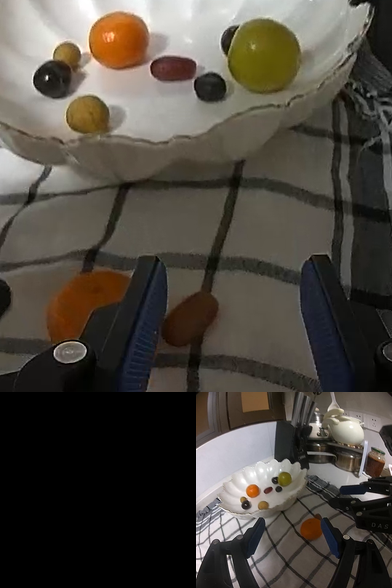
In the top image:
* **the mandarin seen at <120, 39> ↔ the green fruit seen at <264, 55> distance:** 11 cm
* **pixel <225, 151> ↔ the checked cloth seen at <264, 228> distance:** 5 cm
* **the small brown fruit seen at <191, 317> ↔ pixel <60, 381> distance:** 12 cm
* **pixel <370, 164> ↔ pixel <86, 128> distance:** 17 cm
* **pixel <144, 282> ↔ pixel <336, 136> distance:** 20 cm
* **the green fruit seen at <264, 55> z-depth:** 26 cm
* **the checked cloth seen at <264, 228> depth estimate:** 23 cm
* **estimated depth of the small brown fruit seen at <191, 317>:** 19 cm
